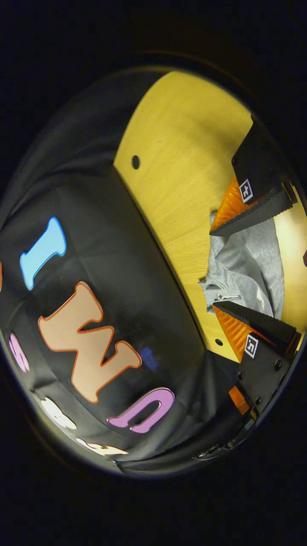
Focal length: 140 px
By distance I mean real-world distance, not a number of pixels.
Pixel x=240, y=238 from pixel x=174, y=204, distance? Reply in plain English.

About 24.2 cm apart.

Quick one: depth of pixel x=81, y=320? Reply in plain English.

About 32.6 cm.

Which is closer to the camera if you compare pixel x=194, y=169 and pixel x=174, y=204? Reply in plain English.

Pretty sure it's pixel x=194, y=169.

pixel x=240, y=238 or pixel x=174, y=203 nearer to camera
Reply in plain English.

Pixel x=240, y=238 is closer.

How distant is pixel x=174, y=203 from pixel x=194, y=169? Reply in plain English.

approx 13.5 cm

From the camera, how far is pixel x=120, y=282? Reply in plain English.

I'd estimate 39.6 cm.

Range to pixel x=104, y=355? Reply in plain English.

Estimated at 33.7 cm.

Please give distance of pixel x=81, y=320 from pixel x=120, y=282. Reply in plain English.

About 18.6 cm, straight-line.

